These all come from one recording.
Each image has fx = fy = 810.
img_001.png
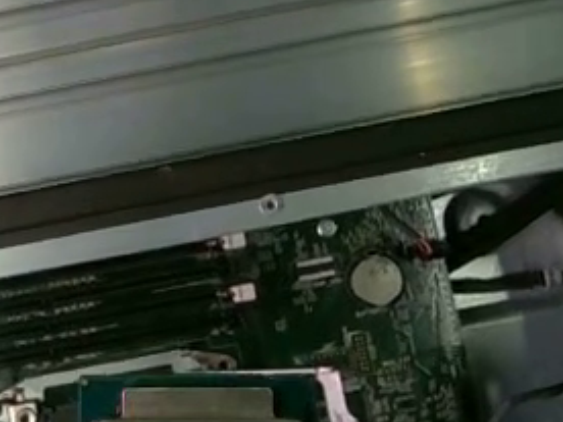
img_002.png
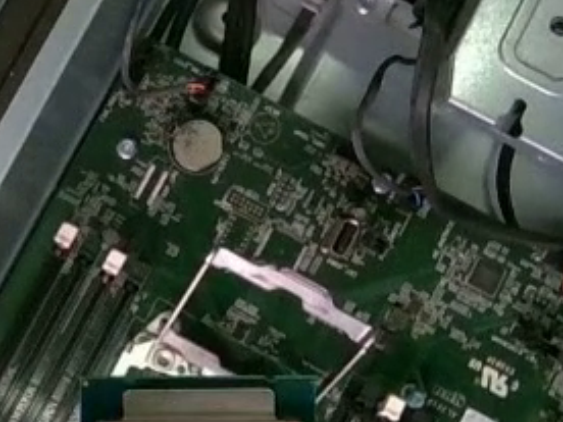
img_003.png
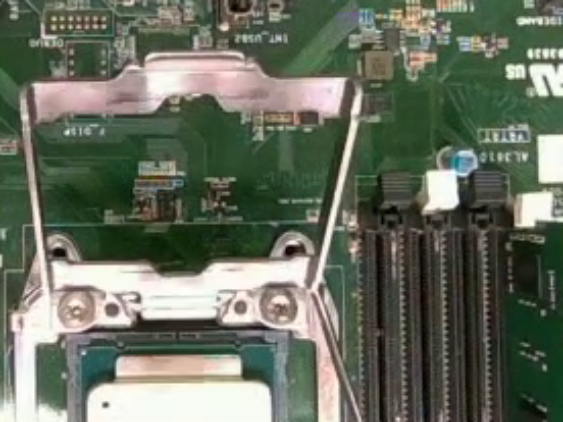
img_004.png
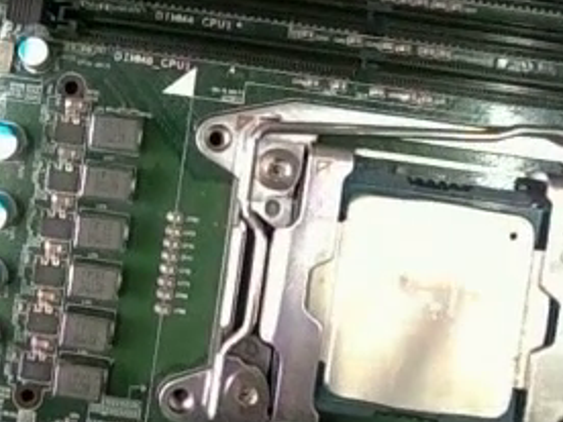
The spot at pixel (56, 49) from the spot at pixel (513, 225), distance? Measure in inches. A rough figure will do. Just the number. 4
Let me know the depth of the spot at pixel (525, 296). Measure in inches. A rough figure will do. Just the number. 7
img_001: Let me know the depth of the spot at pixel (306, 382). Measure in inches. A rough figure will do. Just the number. 7
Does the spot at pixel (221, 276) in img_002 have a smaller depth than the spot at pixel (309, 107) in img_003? Nope.
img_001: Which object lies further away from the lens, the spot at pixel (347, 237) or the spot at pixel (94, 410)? spot at pixel (347, 237)
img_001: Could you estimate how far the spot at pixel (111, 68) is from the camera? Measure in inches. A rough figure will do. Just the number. 14
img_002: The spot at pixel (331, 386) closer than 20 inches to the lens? Yep.
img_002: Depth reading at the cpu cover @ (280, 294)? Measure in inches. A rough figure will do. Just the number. 13
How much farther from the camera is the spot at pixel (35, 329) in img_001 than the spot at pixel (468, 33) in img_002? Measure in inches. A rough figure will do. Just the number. 3
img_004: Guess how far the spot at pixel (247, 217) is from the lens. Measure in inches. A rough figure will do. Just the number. 7
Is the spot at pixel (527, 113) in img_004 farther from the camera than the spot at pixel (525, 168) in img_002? Nope.
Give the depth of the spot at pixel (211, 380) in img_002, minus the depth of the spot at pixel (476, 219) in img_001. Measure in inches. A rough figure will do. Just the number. -8
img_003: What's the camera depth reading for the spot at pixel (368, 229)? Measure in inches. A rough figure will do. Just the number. 8
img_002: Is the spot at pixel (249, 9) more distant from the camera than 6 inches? Yep.
